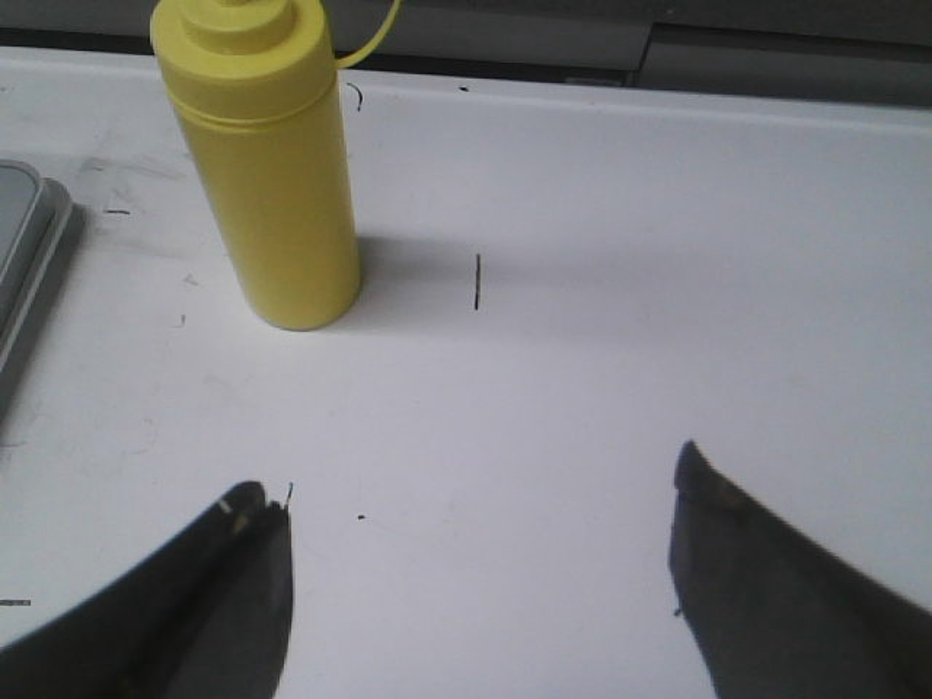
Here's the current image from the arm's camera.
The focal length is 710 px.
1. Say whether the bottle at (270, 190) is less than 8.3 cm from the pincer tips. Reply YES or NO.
NO.
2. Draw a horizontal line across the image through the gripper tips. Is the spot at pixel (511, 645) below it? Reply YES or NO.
YES.
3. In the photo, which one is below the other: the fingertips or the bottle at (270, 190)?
The fingertips.
